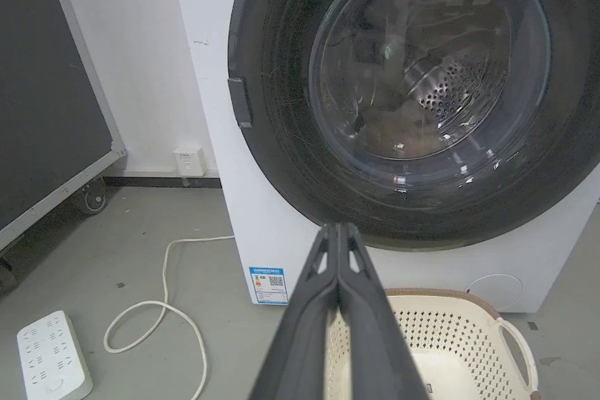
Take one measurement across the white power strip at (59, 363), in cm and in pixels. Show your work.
Physical size ≈ 10.9 cm
Edge pixels: (24, 377), (82, 356)
Size in pixels = √((82 − 24)² + (377 − 356)²) = 62 px
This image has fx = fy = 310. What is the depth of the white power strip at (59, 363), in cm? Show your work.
Depth = focal length × physical size ÷ size in pixels = 310 × 10.9 ÷ 62 = 54.5 cm
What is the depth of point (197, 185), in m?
1.182
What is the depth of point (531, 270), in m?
0.581
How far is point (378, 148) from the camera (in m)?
0.496
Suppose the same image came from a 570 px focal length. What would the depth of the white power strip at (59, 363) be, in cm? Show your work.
Depth = focal length × physical size ÷ size in pixels = 570 × 10.9 ÷ 62 = 100.2 cm
